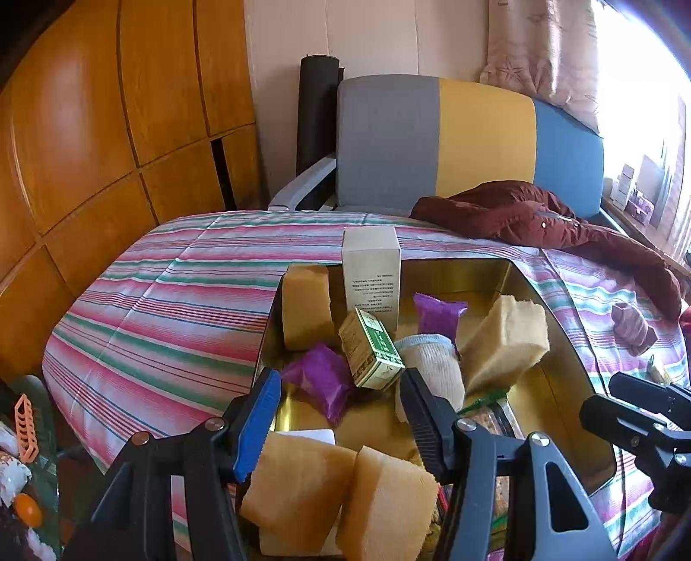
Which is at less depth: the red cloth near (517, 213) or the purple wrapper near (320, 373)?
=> purple wrapper
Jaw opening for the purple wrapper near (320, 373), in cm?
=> 5.2
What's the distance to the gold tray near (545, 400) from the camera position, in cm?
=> 19.0
